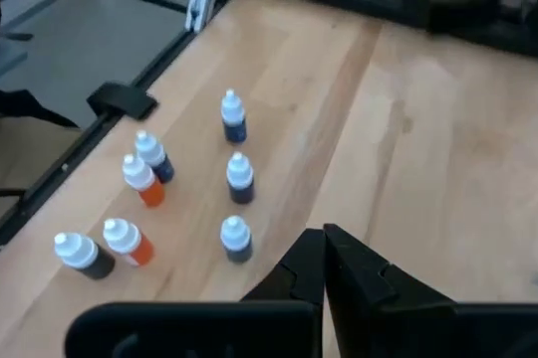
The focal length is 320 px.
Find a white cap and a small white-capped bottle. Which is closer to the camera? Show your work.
White cap: pixel (235, 230), depth: about 19.1 cm
Small white-capped bottle: pixel (240, 172), depth: about 21.2 cm
Depths: 19.1 < 21.2
Closer to the camera: white cap
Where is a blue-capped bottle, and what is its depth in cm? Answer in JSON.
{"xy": [233, 112], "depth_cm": 24.4}
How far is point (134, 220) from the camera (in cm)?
23.1
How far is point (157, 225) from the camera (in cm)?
23.0
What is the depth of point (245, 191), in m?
0.226
